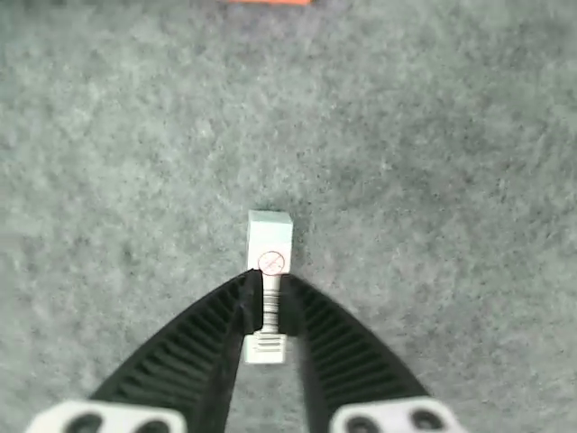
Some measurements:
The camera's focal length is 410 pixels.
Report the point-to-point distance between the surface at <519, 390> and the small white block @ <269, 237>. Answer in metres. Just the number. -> 0.147
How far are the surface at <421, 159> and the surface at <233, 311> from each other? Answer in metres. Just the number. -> 0.094
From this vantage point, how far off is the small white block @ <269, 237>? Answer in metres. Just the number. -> 0.138
